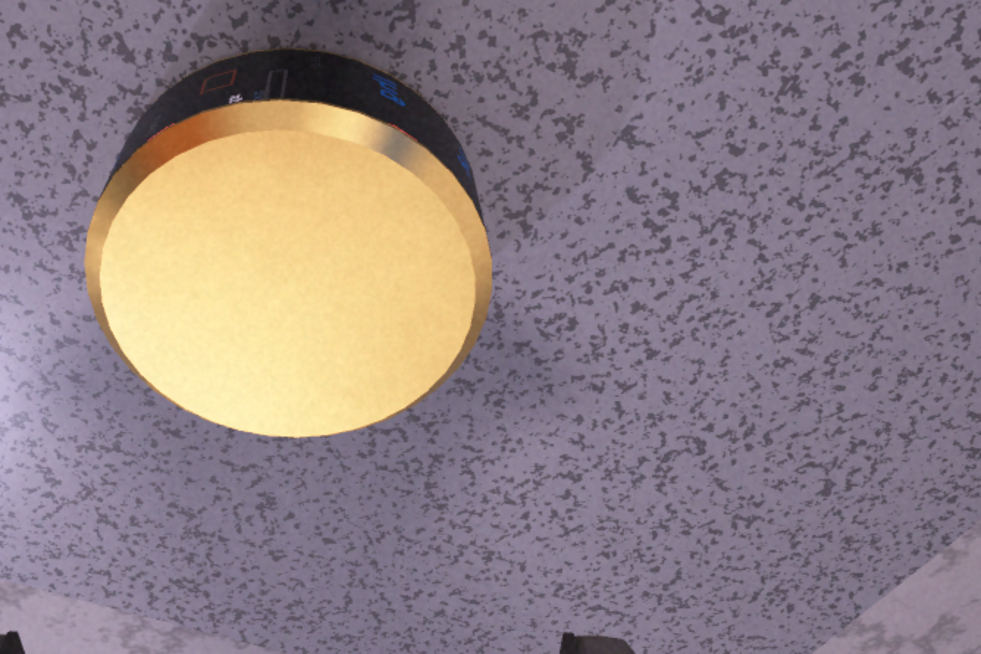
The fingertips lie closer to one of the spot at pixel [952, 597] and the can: the can.
